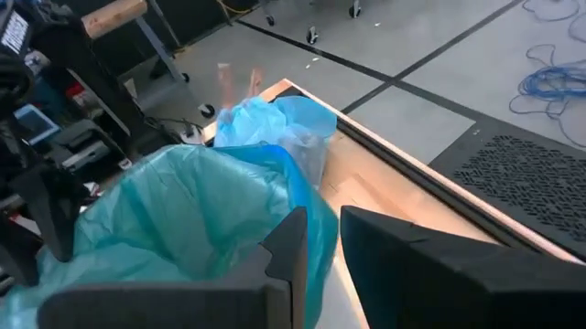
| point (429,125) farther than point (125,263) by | 1.42 m |
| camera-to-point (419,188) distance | 0.50 m |
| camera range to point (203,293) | 0.04 m |
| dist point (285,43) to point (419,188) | 3.10 m |
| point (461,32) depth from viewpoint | 2.21 m |
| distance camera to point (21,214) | 0.26 m |
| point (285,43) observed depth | 3.25 m |
